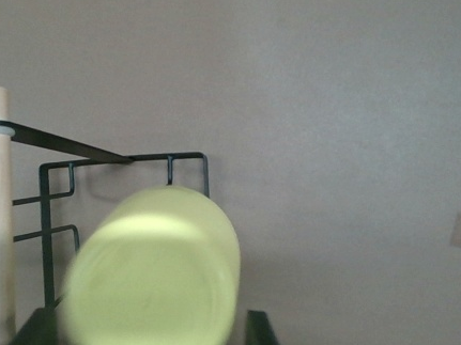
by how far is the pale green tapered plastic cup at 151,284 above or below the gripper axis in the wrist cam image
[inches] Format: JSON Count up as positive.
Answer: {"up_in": 1.1}
